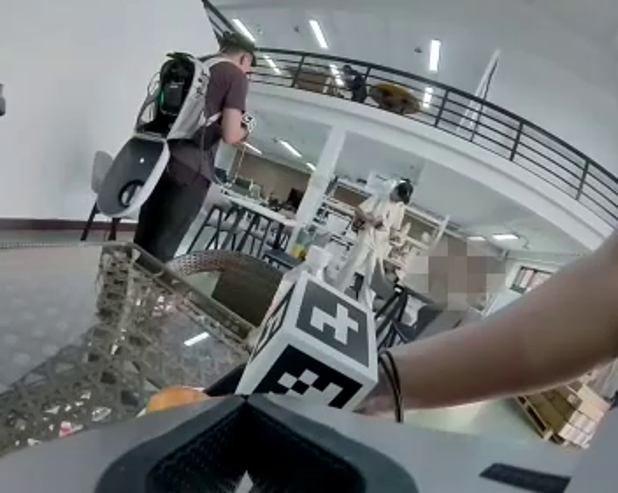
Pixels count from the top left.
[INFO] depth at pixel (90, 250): 48.5 centimeters.
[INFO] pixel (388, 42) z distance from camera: 534.8 centimeters.
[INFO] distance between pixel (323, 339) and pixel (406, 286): 205.0 centimeters.
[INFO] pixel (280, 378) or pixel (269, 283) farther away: Pixel (269, 283).
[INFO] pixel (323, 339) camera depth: 14.8 centimeters.
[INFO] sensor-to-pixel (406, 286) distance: 204.4 centimeters.
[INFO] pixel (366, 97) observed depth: 427.4 centimeters.
